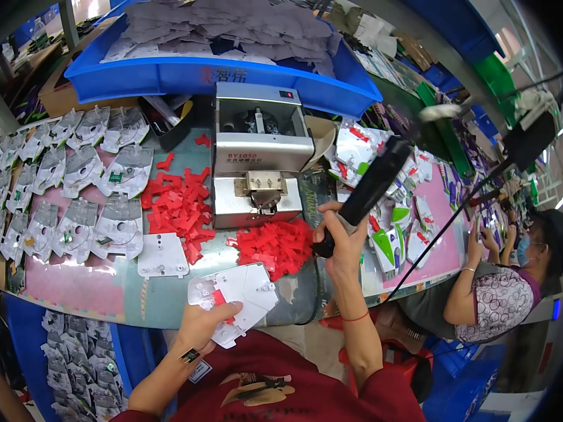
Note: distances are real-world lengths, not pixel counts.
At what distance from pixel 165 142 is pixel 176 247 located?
0.592ft

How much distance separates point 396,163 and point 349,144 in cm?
19.2

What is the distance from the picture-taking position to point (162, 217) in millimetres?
294

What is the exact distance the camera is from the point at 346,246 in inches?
10.94

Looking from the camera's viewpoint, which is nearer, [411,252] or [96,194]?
[96,194]

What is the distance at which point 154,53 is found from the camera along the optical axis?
0.825 feet

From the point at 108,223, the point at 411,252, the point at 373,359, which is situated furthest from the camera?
the point at 411,252

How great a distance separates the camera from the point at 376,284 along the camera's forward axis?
15.81 inches

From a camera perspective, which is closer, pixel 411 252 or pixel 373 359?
pixel 373 359

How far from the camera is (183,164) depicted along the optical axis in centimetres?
34.8

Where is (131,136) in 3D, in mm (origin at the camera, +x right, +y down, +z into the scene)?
(-283, -145, 322)

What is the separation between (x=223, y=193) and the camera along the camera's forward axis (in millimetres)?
276

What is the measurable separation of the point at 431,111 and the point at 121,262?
0.475 metres

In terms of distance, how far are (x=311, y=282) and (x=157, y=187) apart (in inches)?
12.09

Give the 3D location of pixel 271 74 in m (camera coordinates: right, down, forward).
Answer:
(-0.012, -0.205, 0.280)

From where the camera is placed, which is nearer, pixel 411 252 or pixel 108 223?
pixel 108 223

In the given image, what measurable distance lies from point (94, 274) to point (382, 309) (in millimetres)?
848

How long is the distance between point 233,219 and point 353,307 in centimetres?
23.6

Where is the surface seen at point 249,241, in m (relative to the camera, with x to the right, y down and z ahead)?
(-0.049, 0.047, 0.325)

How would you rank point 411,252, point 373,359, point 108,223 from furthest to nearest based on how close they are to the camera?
point 411,252 → point 373,359 → point 108,223

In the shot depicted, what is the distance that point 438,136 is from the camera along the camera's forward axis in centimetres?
77.5

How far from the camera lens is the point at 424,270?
0.458 m

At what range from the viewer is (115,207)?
10.97 inches
